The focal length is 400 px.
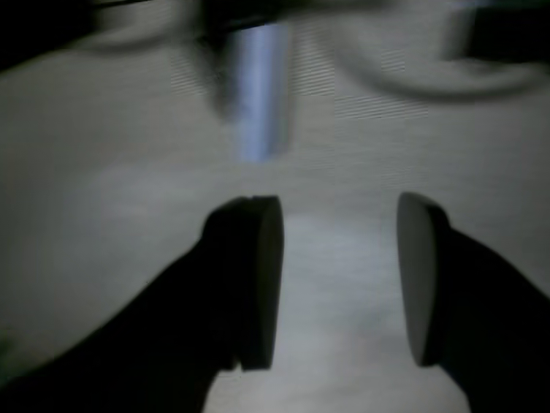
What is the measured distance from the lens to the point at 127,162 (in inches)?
15.18

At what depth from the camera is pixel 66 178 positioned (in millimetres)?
411

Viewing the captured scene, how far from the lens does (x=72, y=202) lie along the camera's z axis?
0.422 metres

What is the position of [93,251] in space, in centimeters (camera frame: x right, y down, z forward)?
(-18.3, 4.7, 44.2)

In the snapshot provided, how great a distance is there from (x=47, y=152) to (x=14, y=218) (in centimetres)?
9.4

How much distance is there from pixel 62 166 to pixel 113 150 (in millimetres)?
58

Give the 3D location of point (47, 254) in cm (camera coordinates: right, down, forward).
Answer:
(-23.5, 5.1, 46.0)

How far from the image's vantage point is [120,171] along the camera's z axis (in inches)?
15.41

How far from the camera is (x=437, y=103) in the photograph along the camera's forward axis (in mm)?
278

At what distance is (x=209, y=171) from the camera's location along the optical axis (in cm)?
36.5

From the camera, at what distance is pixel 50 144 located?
0.398 meters

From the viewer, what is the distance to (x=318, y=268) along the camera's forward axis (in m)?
0.373

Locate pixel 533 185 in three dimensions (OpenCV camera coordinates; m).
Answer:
(0.194, -0.016, 0.275)

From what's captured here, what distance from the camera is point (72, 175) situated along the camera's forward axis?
40.8 cm

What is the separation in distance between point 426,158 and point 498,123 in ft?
0.185

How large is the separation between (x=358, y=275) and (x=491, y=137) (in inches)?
6.57

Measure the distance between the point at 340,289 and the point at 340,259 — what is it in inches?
1.15

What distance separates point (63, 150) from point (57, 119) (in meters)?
0.029
